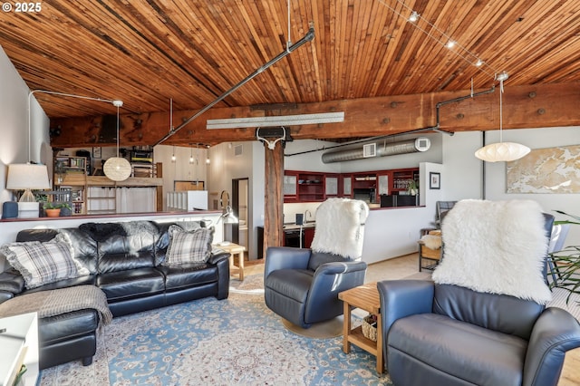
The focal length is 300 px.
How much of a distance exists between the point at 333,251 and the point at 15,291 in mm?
2932

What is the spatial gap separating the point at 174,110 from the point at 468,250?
183 inches

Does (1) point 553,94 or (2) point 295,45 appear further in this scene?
(1) point 553,94

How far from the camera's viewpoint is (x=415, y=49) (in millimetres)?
2934

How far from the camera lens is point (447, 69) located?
3.41 m

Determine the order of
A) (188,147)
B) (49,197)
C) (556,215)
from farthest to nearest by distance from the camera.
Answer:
(188,147) → (556,215) → (49,197)

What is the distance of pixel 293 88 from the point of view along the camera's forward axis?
3.99 m

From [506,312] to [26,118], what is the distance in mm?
5771

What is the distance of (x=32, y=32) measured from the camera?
105 inches

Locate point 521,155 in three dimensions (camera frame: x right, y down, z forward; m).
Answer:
(3.34, -0.54, 4.27)

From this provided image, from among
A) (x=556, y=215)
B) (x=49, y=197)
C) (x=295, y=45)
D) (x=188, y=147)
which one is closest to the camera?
(x=295, y=45)

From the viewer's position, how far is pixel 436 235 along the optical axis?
4754mm

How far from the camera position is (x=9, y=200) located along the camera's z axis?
3.47 metres

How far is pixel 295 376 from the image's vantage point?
2143 millimetres

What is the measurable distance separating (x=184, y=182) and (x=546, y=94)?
8609 millimetres

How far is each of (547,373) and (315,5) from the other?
264 cm

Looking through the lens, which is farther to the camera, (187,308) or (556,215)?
(556,215)

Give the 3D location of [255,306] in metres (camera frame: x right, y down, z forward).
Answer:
(-0.41, 1.33, 3.45)

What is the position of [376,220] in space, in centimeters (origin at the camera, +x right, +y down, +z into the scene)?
(165, 53, 564)

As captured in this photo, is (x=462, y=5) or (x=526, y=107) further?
(x=526, y=107)

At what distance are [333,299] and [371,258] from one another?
302 cm

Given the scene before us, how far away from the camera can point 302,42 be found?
1978 mm

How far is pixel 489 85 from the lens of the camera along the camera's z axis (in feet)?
12.8
